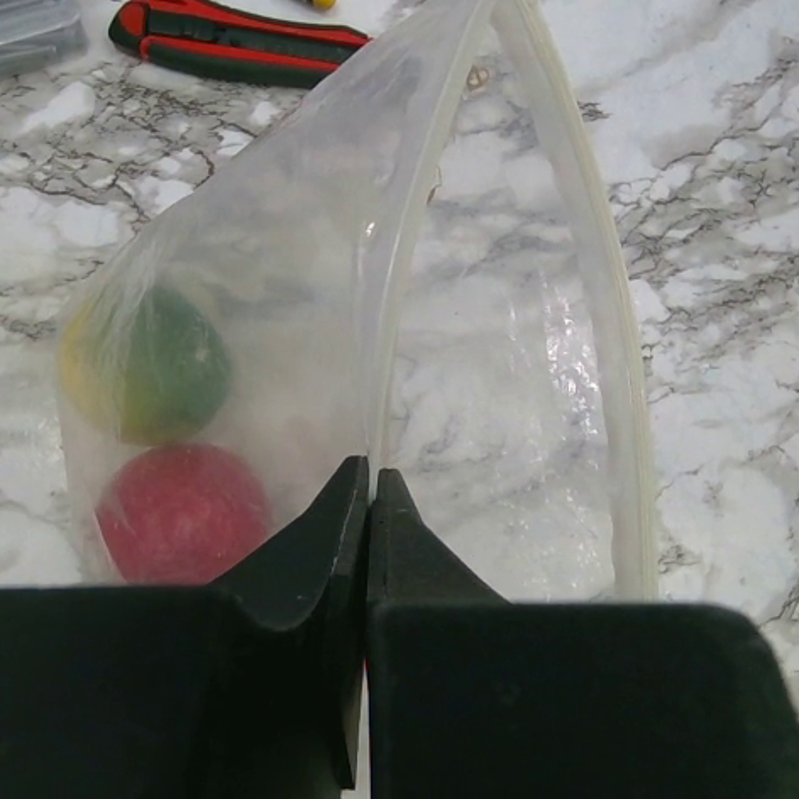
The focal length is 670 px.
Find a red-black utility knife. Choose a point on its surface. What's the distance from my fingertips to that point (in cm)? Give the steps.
Where the fingertips would meet: pixel (368, 484), depth ≈ 14.9 cm
Red-black utility knife: pixel (176, 29), depth ≈ 33.5 cm
Ahead = object depth − fingertip depth = 33.5 − 14.9 = 18.6 cm
Right of the fingertips ≈ -10.6 cm
Down from the fingertips ≈ -20.8 cm
Straight-line distance = √(ahead² + right² + down²) = √(18.6² + (-10.6)² + (-20.8)²) = 29.8 cm
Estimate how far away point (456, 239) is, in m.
0.371
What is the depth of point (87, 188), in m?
0.339
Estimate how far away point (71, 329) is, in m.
0.326
